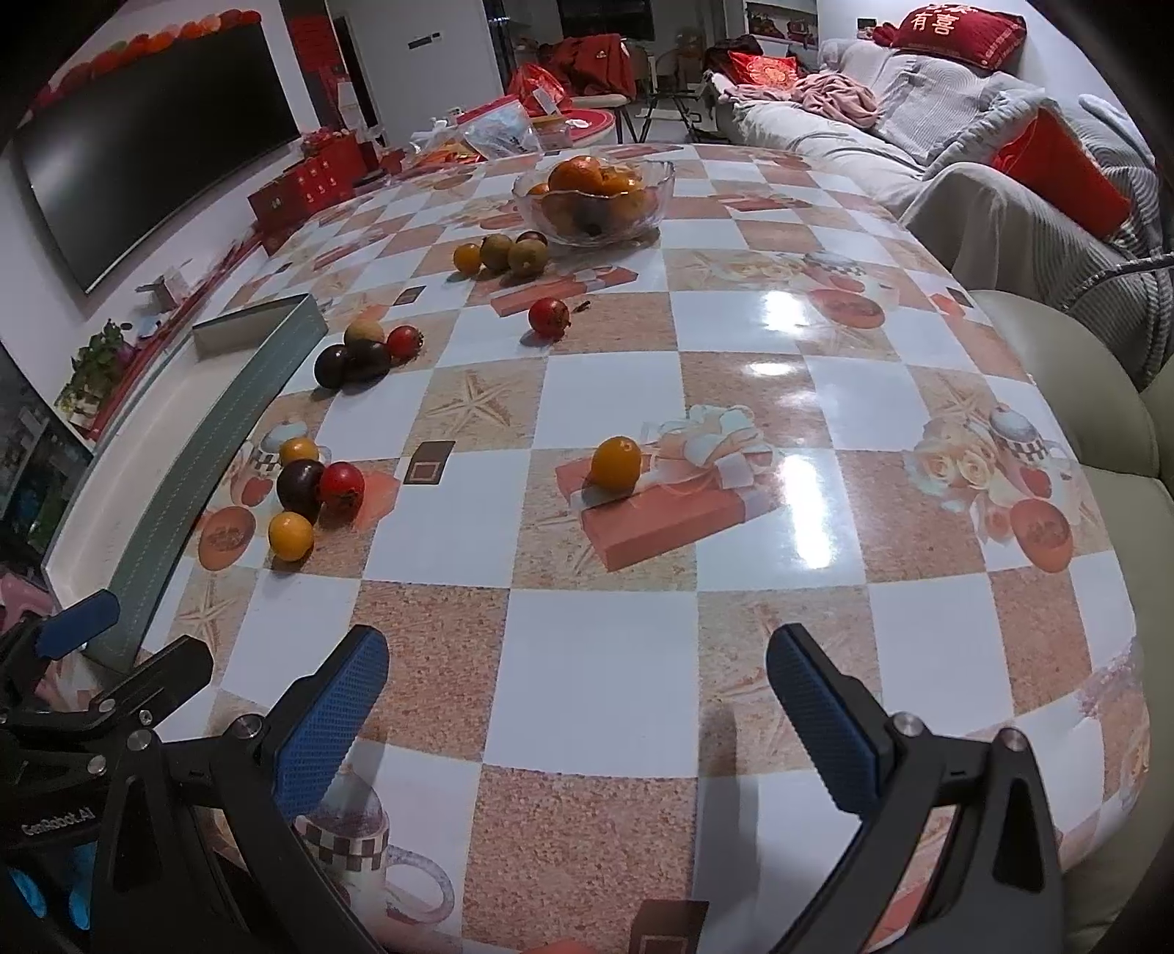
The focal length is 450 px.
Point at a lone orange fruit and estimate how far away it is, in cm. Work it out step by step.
Position in the image: (615, 461)
Edge pixels: (611, 492), (621, 437)
Apparent size = √((621 − 611)² + (492 − 437)²) = 56 px
True size ≈ 2.1 cm
Distance = focal length × true size ÷ apparent size = 450 × 2.1 ÷ 56 = 16.9 cm
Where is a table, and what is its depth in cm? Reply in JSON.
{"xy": [601, 660], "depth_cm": 14.2}
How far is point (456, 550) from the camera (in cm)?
17.2
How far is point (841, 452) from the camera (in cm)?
17.1
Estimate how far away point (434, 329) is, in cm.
26.1
